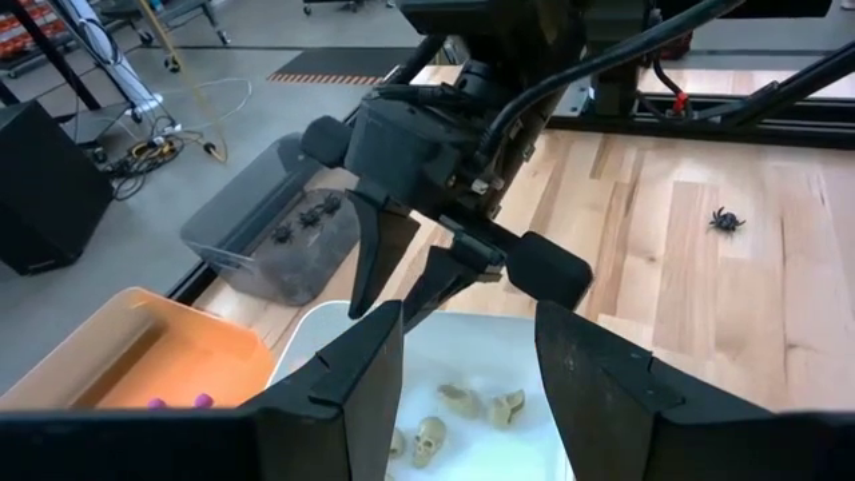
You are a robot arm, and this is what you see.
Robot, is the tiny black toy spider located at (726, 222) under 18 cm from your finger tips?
No
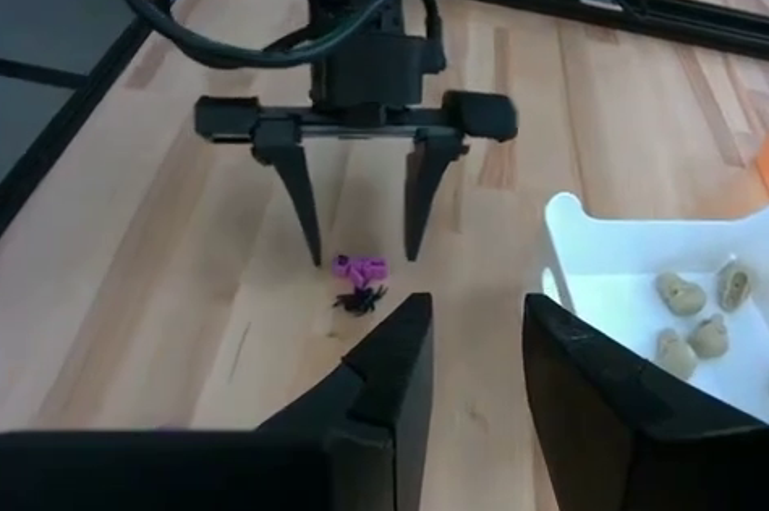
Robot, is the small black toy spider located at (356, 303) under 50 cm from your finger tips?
Yes
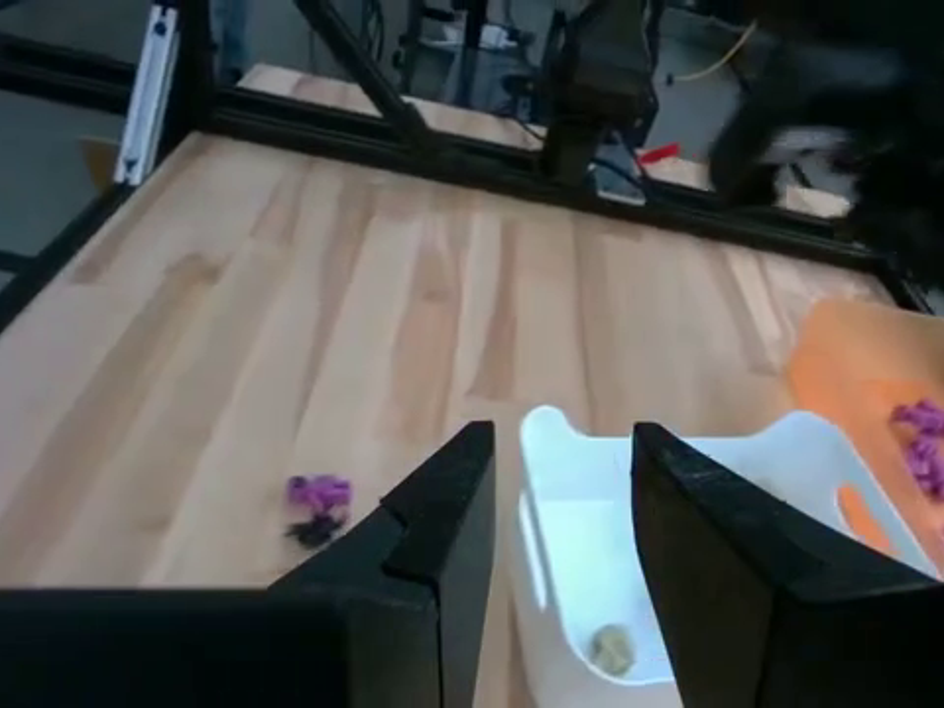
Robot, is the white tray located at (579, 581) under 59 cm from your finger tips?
Yes
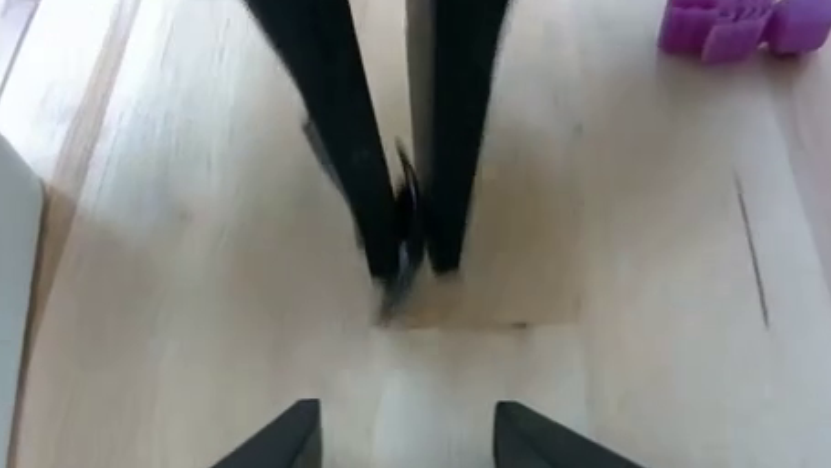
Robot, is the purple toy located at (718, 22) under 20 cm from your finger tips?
Yes
